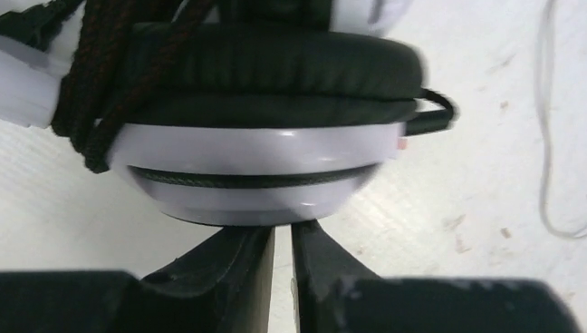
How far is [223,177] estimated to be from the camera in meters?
0.09

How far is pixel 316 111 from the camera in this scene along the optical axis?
0.09 m

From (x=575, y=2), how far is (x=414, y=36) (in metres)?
0.12

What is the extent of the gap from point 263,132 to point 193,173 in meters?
0.02

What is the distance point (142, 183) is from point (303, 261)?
0.04 m

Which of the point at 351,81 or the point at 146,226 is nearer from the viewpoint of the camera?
the point at 351,81

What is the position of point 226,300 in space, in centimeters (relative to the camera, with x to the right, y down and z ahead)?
(-1.2, 2.4, 7.0)

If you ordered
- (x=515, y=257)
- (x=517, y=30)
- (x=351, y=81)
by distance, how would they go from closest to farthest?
(x=351, y=81) < (x=517, y=30) < (x=515, y=257)

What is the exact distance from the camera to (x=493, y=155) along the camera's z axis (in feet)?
0.84

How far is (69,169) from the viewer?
0.540 feet

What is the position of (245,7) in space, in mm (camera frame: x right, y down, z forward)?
(-10, -33, 81)

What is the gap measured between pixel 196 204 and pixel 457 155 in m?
0.19

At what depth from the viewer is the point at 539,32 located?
23.8cm

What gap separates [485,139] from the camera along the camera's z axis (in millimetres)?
249

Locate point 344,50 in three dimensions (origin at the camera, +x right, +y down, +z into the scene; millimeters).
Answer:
(11, -26, 86)

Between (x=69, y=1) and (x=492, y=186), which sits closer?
(x=69, y=1)

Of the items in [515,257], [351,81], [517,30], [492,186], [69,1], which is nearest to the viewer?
[351,81]

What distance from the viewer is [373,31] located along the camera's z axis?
0.09 meters

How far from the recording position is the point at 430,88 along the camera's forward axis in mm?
219

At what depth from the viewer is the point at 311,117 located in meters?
0.09

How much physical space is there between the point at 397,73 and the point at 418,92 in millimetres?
12

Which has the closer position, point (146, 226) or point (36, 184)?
point (36, 184)
